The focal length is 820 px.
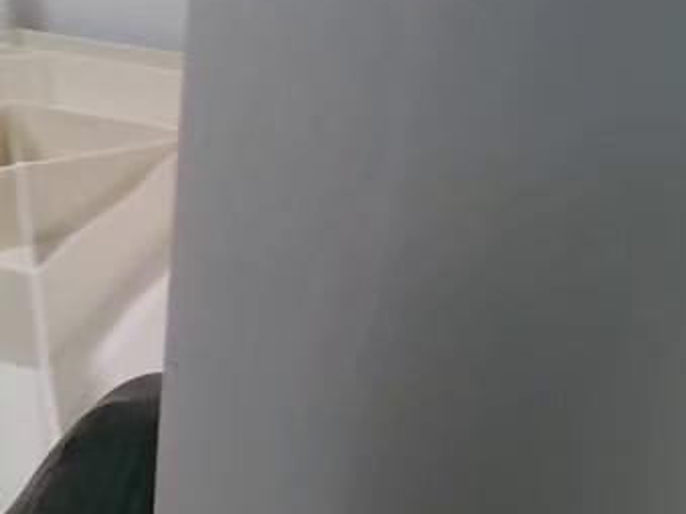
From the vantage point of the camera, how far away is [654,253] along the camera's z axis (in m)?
0.053

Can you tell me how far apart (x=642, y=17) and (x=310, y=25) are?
19 millimetres

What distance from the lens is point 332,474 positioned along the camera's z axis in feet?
0.193

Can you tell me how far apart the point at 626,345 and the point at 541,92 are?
1.7 centimetres

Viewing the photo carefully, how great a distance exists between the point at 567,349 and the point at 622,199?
10mm

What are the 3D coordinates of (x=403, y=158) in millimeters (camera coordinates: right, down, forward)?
(4, -6, 54)

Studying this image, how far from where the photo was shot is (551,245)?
0.054m

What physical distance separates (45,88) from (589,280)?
0.457 m

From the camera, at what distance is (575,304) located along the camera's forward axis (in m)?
0.054

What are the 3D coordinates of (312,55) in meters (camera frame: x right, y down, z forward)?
(-0.002, -0.012, 0.052)

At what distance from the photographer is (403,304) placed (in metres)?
0.056

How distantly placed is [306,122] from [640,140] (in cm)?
2.0

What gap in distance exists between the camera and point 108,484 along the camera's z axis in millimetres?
62

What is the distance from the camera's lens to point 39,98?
1.496ft

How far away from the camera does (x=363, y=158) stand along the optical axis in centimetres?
5.4

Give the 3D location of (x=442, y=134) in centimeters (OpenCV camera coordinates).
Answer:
(0.6, -0.8, 5.3)

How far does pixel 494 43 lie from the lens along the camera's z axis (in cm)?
5.1
